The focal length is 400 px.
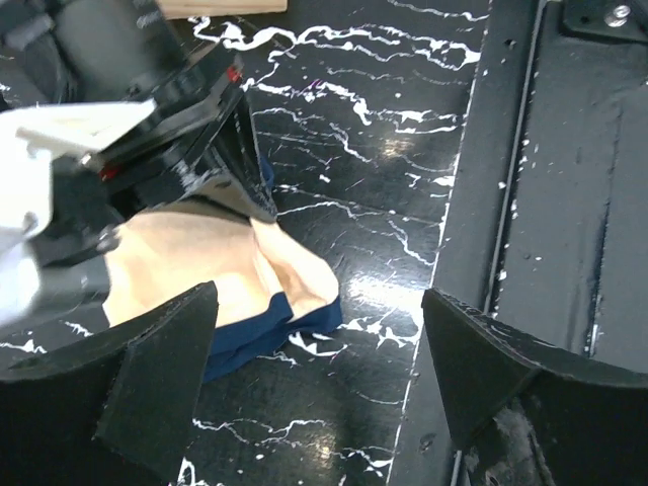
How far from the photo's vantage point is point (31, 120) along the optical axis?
9.0cm

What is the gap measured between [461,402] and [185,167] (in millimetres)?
113

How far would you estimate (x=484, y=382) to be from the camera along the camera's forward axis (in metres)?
0.092

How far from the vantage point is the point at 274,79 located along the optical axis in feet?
1.025

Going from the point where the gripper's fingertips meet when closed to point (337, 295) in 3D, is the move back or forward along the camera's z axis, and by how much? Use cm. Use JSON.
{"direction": "forward", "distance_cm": 11.6}

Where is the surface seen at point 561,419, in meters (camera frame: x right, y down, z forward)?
(0.038, 0.028, 0.063)

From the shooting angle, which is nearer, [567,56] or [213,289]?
[213,289]

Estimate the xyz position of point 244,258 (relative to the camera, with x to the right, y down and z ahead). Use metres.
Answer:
(-0.054, 0.008, 0.262)

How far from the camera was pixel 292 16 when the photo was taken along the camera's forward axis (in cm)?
32.5

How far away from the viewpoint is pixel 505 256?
0.872 ft

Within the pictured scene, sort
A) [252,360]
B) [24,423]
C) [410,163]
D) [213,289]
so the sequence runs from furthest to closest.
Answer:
[410,163] > [252,360] > [213,289] > [24,423]

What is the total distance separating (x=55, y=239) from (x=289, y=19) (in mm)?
303

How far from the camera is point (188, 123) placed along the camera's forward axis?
13.1cm

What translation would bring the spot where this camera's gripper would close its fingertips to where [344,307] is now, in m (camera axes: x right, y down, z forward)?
(0.015, 0.022, 0.119)

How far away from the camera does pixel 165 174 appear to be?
0.136 meters

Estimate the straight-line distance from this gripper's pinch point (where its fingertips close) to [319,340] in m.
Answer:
0.124

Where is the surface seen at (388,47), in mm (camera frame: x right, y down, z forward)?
(50, -158, 311)

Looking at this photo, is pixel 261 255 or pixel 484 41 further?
pixel 484 41

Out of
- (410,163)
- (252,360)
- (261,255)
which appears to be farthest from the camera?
(410,163)

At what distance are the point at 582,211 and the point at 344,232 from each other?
0.163 m

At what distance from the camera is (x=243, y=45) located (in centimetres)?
32.2

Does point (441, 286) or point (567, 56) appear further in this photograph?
point (567, 56)

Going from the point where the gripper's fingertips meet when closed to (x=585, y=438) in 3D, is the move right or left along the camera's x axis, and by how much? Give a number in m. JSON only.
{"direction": "right", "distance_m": 0.040}

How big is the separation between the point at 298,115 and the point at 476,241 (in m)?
0.162

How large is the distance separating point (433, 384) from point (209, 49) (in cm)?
22.9

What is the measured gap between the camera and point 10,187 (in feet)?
0.265

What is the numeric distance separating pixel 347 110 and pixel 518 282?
174mm
